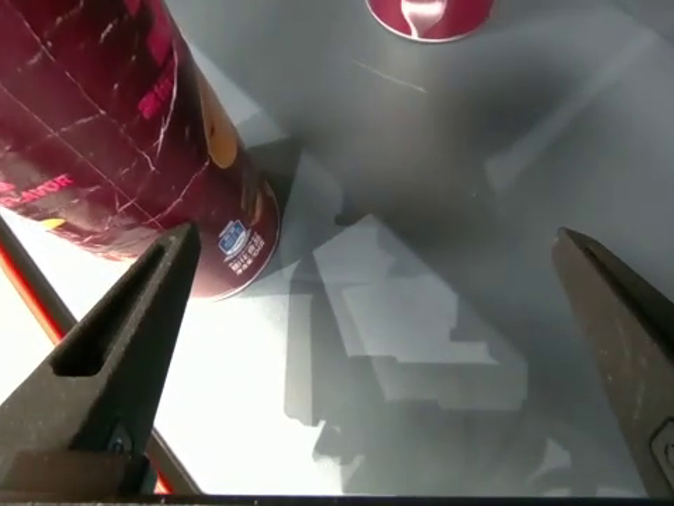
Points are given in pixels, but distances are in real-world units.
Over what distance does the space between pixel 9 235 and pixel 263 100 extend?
0.454 feet

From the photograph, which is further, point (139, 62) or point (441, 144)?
point (441, 144)

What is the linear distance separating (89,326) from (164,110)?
49 mm

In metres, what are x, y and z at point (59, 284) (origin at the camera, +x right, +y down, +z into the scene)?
(-0.124, 0.014, 0.208)

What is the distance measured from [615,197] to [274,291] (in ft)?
0.534

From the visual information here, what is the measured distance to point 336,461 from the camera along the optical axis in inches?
6.98

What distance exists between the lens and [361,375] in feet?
0.617

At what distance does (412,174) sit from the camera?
0.219 meters

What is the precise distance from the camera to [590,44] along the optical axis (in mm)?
239

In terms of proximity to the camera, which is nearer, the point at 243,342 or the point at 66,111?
the point at 66,111

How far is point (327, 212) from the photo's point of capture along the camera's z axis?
0.214 metres

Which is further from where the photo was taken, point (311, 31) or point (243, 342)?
point (311, 31)

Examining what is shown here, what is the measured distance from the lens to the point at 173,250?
0.107 meters

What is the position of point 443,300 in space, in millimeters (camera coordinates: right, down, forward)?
(46, 20, 198)

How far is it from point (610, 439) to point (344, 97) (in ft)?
0.634

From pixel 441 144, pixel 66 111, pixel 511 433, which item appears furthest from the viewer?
pixel 441 144

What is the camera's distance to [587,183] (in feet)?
0.702

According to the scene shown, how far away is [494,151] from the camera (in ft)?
0.729

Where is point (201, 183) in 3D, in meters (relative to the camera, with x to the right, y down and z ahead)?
(-0.037, -0.019, 0.129)

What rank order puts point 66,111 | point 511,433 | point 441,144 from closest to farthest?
1. point 66,111
2. point 511,433
3. point 441,144

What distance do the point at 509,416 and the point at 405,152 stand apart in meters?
0.127

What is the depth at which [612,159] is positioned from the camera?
21.8 cm

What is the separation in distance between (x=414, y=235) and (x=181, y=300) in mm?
124
